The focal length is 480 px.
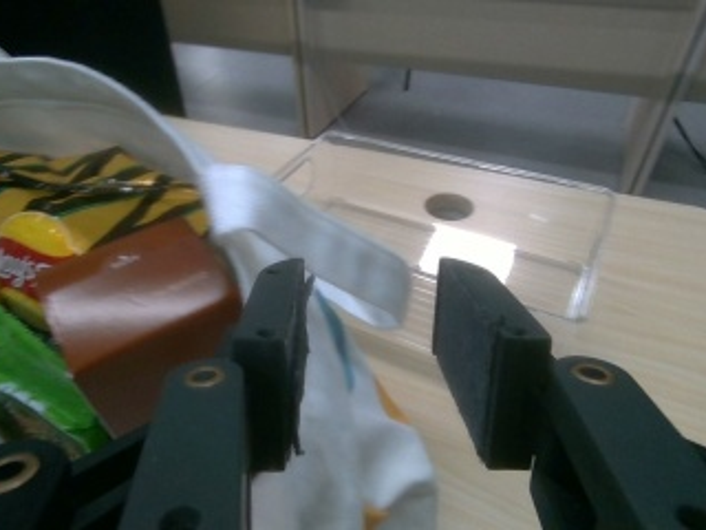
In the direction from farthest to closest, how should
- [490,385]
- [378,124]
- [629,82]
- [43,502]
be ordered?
[378,124]
[629,82]
[490,385]
[43,502]

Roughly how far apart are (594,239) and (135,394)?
16.69 inches

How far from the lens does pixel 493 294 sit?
84 mm

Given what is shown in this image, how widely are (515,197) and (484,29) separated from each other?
1169mm

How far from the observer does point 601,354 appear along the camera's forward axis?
356 millimetres

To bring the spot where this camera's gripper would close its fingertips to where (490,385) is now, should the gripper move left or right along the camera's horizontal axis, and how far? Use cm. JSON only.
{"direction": "right", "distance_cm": 1.8}

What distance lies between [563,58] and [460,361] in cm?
160.4

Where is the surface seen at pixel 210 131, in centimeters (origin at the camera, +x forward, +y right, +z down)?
(64.8, -19.6, -18.3)

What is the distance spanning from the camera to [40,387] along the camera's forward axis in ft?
0.653

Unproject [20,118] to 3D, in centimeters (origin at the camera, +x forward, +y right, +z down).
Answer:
(22.0, -15.9, -7.0)

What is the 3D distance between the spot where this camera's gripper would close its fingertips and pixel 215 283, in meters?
0.070

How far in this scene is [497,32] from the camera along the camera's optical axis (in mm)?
1455

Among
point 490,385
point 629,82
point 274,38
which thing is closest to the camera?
point 490,385

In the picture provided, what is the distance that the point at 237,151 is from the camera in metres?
0.603

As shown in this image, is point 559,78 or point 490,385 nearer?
point 490,385

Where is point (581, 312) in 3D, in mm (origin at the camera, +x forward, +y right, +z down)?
(376, 174, 36)

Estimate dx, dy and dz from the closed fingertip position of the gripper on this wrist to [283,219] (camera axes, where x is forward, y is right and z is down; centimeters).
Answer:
(5.2, -2.7, -2.2)

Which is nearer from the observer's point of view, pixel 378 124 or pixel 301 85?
pixel 301 85

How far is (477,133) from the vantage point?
1961mm

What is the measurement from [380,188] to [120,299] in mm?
397

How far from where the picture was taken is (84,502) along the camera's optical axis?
5.9 centimetres

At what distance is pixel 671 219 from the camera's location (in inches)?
18.63

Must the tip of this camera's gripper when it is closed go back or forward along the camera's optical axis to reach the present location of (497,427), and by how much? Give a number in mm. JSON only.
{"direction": "back", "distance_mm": 36}

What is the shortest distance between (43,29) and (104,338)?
1.544 metres

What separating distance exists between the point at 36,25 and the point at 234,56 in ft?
4.920

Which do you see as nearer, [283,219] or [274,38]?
[283,219]

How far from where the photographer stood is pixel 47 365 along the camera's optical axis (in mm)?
192
